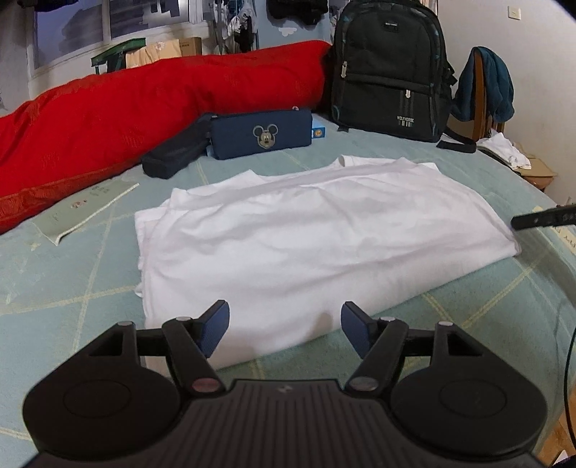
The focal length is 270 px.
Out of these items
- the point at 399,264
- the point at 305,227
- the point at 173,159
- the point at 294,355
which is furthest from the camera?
the point at 173,159

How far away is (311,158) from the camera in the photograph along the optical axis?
45.5cm

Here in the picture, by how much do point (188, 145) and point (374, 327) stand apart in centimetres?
46.5

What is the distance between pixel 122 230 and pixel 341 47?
64.1 cm

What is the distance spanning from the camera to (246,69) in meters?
0.582

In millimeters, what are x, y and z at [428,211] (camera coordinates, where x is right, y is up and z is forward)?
(177, 39, 297)

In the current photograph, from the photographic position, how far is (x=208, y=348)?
0.109 metres

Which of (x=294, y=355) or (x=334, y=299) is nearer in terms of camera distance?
(x=294, y=355)

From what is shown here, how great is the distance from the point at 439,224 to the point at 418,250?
0.065 meters

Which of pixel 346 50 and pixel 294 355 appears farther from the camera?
pixel 346 50

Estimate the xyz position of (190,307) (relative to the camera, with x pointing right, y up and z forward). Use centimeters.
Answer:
(-7.6, -5.1, 20.2)

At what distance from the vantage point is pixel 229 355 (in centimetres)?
17.2

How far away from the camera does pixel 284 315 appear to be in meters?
0.199

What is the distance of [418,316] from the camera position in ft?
0.636

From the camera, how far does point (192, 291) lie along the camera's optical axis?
0.214 m

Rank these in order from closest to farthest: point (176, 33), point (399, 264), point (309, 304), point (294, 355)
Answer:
point (294, 355), point (309, 304), point (399, 264), point (176, 33)

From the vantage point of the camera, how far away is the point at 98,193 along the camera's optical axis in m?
0.400

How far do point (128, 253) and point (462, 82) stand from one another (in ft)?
4.615

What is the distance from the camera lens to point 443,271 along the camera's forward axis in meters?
0.226

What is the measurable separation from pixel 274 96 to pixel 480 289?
0.603 metres

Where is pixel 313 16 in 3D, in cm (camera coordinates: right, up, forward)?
(18.4, 150.0, 129.8)

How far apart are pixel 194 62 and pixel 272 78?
0.248 metres

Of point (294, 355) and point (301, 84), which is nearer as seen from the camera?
point (294, 355)
